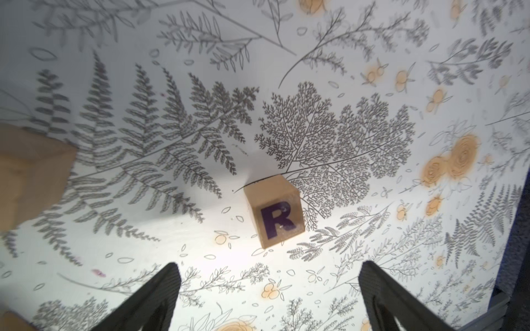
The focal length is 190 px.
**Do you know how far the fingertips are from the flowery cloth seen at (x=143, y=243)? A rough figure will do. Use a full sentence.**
The distance separating the flowery cloth seen at (x=143, y=243) from the fingertips is 8 cm.

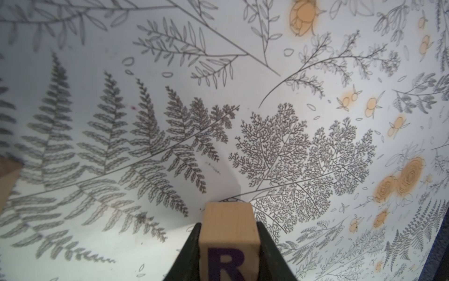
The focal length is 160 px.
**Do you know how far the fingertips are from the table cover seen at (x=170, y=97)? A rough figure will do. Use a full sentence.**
The distance separating the table cover seen at (x=170, y=97) from the fingertips is 8 cm.

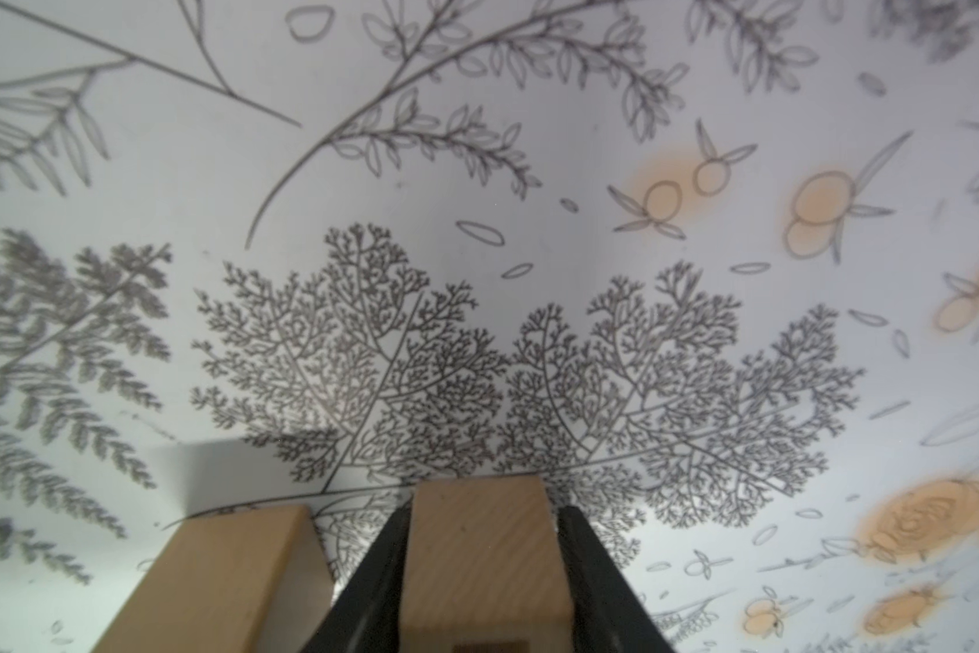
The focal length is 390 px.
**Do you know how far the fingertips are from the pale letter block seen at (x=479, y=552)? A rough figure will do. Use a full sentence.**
The distance separating the pale letter block seen at (x=479, y=552) from the fingertips is 2 cm.

